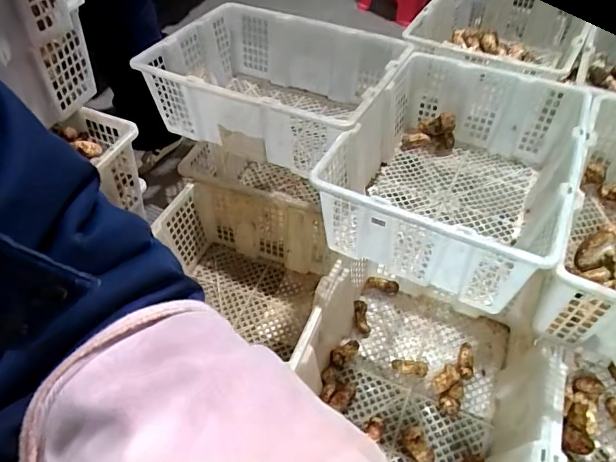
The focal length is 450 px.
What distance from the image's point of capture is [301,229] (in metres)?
0.886

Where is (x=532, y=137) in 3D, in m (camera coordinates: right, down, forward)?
(0.458, -0.191, 0.909)

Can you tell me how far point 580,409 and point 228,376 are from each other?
762 mm

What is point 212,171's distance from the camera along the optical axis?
3.400 ft

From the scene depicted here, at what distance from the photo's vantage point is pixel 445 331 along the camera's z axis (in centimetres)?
86.1

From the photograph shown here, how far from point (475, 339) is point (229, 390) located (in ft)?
2.528

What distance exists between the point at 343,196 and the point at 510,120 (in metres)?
0.476

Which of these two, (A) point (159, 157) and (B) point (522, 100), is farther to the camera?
(A) point (159, 157)

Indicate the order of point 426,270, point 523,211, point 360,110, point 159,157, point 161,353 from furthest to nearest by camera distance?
point 159,157 > point 523,211 > point 360,110 > point 426,270 > point 161,353

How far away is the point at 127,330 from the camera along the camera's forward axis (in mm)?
210

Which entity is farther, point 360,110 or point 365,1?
point 365,1

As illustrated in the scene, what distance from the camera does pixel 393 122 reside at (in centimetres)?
91.8

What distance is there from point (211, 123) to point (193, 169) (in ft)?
0.470

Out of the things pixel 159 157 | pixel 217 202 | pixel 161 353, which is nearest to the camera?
pixel 161 353

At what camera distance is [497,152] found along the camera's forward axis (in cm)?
95.8

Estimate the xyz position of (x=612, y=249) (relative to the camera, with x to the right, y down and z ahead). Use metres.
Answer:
(0.488, 0.029, 0.714)

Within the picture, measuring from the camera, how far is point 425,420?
2.482 feet

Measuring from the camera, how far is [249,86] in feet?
3.756

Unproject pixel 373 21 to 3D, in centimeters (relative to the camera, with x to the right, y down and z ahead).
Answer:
(24.8, -79.7, 169.4)

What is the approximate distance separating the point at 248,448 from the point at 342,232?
22.77 inches

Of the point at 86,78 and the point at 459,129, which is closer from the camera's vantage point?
the point at 86,78

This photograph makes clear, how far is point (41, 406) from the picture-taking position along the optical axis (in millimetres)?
186

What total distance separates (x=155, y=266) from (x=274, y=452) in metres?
0.124
